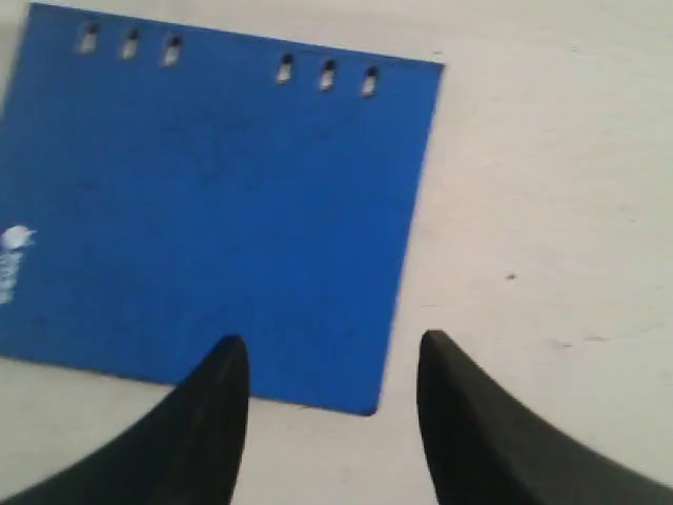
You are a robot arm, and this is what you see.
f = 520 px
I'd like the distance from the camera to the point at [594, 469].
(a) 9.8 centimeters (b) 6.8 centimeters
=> b
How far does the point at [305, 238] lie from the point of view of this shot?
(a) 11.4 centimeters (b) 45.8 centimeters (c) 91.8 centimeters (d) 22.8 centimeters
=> d
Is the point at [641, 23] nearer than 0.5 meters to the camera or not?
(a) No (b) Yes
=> b
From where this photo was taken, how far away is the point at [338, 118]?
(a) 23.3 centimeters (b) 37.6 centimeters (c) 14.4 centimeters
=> a
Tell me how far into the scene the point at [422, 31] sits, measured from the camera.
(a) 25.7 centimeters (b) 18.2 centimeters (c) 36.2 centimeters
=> a
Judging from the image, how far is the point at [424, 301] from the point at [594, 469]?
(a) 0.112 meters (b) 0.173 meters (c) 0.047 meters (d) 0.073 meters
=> b
